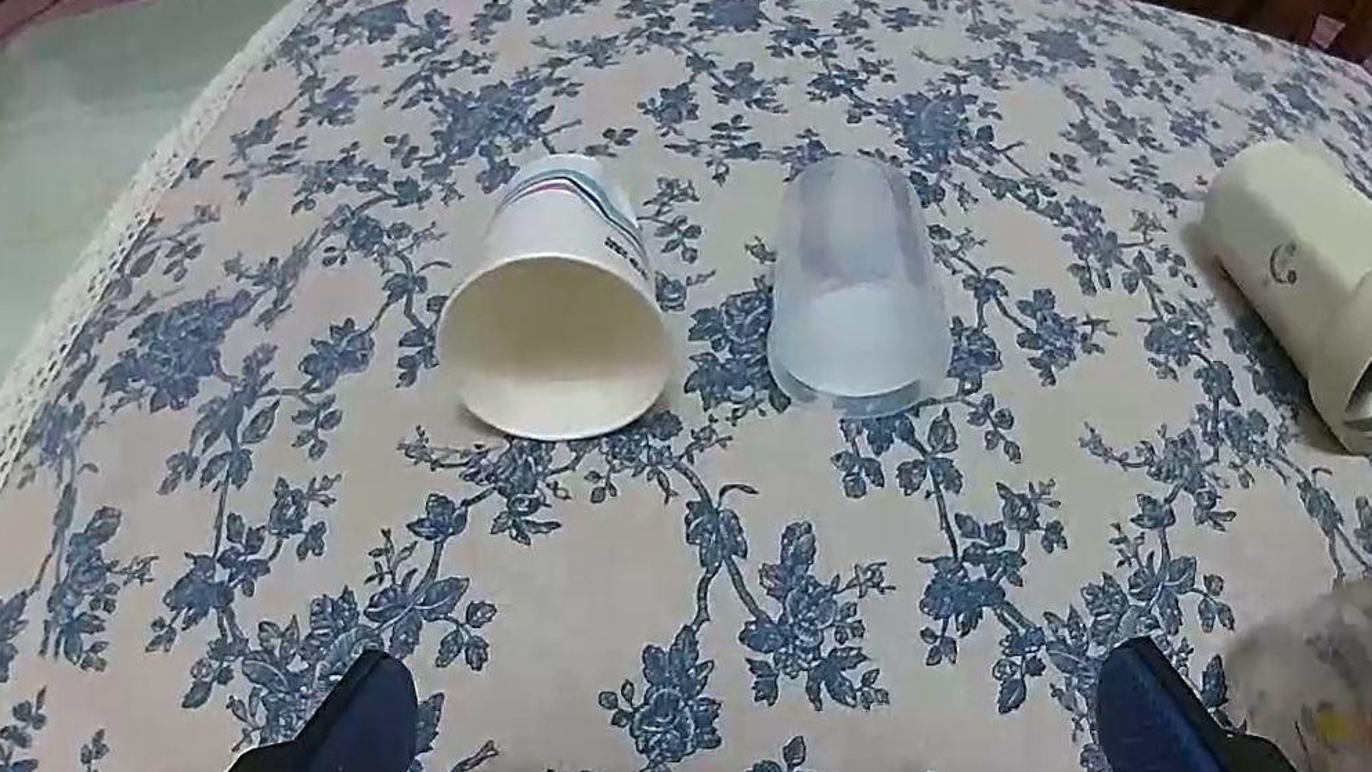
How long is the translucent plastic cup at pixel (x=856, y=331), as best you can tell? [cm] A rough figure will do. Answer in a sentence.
The object referred to as the translucent plastic cup at pixel (x=856, y=331) is roughly 9 centimetres long.
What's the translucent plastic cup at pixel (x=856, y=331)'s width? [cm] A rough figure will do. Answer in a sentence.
To grasp the translucent plastic cup at pixel (x=856, y=331), the gripper must open about 6 centimetres.
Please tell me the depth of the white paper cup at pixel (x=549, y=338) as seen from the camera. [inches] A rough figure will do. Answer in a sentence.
In this image, the depth of the white paper cup at pixel (x=549, y=338) is roughly 10 inches.
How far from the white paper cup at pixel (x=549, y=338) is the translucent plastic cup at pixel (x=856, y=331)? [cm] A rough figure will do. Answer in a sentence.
The 3D distance between the translucent plastic cup at pixel (x=856, y=331) and the white paper cup at pixel (x=549, y=338) comes to 10 centimetres.
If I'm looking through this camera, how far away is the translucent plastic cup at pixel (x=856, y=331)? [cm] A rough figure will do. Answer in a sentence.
Seen from the camera, the translucent plastic cup at pixel (x=856, y=331) lies at a depth of 28 centimetres.
